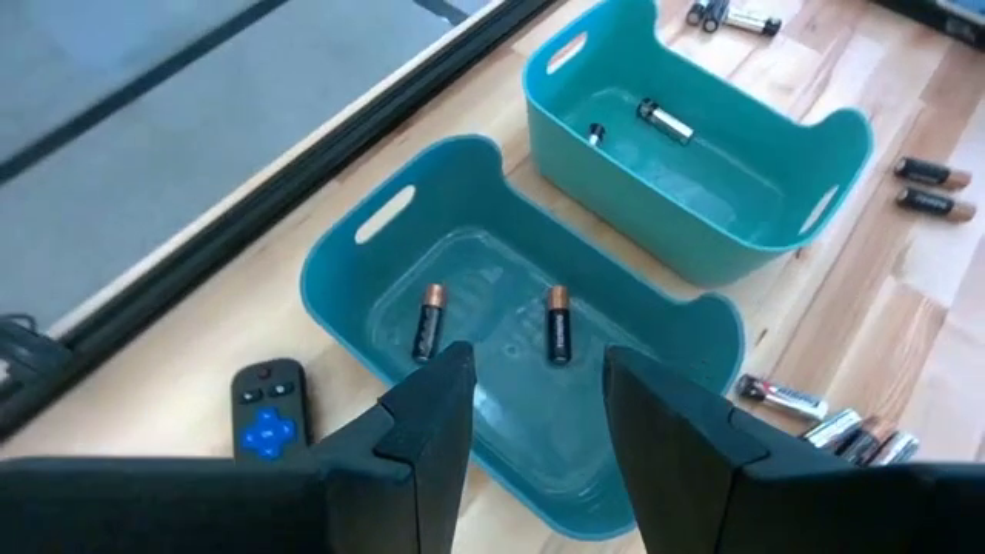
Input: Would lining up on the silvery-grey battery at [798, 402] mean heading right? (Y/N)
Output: Y
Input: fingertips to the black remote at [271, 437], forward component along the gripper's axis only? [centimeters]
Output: 12.6
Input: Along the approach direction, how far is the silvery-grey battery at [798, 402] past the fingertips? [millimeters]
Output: 161
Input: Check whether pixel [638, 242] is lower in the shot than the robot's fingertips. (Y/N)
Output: N
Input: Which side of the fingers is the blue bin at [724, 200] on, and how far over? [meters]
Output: 0.160 to the right
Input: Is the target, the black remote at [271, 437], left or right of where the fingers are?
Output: left
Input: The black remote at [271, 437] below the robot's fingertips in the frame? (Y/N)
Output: Y
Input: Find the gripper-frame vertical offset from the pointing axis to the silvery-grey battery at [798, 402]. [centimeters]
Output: 11.5 down
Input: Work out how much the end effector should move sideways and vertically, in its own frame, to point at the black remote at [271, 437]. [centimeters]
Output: 13.2 to the left, 11.4 down
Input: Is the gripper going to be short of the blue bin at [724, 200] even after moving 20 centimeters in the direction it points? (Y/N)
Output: Y
